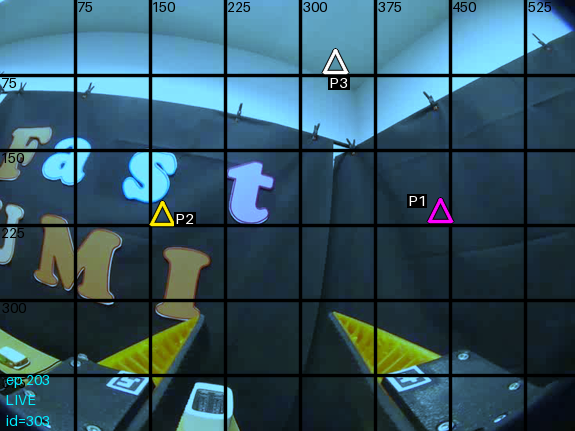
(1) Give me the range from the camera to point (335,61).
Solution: 212.1 cm.
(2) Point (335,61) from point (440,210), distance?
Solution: 229.9 cm.
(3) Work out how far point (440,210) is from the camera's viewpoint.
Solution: 58.5 cm.
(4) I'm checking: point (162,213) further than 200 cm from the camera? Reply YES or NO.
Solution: NO.
